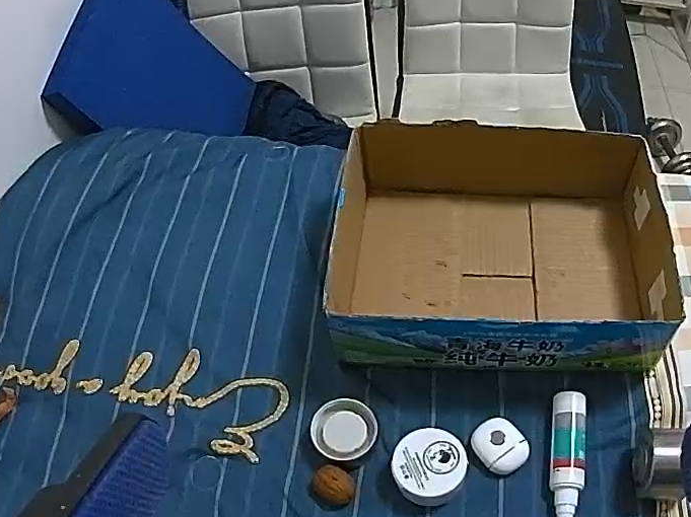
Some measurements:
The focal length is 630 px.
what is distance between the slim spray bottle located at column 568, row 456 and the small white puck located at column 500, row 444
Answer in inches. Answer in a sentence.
In the real scene, the slim spray bottle located at column 568, row 456 and the small white puck located at column 500, row 444 are separated by 2.6 in, point to point.
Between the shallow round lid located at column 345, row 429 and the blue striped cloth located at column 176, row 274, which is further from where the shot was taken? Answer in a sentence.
Between the shallow round lid located at column 345, row 429 and the blue striped cloth located at column 176, row 274, the one that lies farther from the camera is the blue striped cloth.
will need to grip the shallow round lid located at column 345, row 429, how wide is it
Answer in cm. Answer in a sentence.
The true width of the shallow round lid located at column 345, row 429 is 6.5 cm.
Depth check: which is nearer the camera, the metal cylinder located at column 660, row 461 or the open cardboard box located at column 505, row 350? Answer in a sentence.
When the metal cylinder located at column 660, row 461 and the open cardboard box located at column 505, row 350 are compared by distance to the camera, the closer is the metal cylinder.
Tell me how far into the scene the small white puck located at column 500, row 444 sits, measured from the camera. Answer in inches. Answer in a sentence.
The camera is separated from the small white puck located at column 500, row 444 by 22.0 in.
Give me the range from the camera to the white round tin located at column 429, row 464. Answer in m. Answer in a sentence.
Seen from the camera, the white round tin located at column 429, row 464 lies at a depth of 0.535 m.
